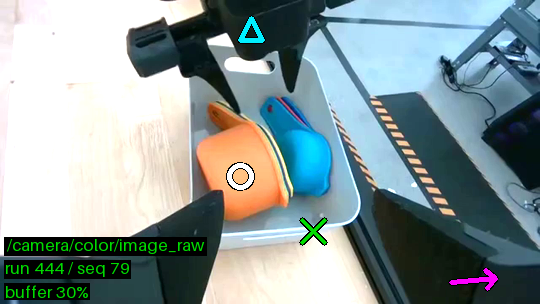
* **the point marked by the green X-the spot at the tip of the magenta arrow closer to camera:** The spot at the tip of the magenta arrow
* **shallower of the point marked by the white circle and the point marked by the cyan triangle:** The point marked by the cyan triangle
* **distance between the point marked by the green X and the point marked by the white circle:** 0.08 meters
